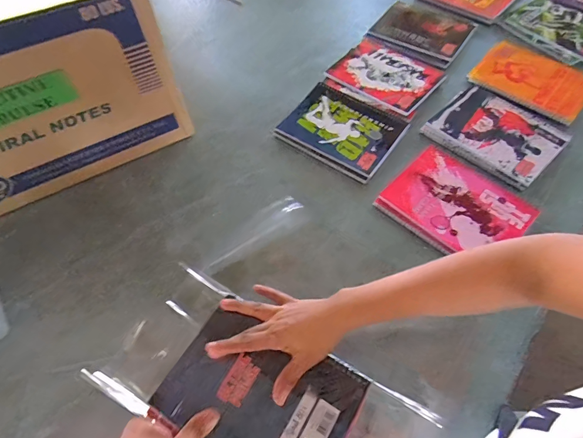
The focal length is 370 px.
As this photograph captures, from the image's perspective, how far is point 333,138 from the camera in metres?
0.65

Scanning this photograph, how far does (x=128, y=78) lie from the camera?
538 millimetres

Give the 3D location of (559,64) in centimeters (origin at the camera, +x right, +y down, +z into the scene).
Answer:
(55.6, -32.0, 75.4)

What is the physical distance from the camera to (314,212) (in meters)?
0.57

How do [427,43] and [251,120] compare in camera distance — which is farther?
[427,43]

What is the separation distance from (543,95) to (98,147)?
0.82m

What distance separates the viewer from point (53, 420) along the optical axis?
0.44m

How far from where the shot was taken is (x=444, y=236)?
54.8 centimetres

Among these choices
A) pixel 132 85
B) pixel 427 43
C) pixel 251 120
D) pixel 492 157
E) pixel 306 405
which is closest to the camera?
pixel 306 405

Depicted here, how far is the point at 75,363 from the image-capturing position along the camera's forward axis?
47.5cm

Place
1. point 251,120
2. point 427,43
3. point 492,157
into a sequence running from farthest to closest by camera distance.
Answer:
point 427,43 > point 251,120 > point 492,157

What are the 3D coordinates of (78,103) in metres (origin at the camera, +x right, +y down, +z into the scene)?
(-0.314, -0.172, 0.539)

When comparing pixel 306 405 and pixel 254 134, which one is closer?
pixel 306 405

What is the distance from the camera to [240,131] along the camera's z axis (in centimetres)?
68.2

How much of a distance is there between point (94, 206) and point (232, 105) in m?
0.32

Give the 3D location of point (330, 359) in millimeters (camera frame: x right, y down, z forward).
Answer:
(45, 160, 418)

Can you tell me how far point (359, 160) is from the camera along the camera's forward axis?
0.63 meters

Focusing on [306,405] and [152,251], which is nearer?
[306,405]

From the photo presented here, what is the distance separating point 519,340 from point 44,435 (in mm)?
602

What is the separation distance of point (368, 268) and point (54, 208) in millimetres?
524

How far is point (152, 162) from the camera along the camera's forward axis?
659 millimetres

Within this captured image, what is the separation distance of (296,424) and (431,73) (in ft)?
2.24

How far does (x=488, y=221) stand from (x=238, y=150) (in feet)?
1.40
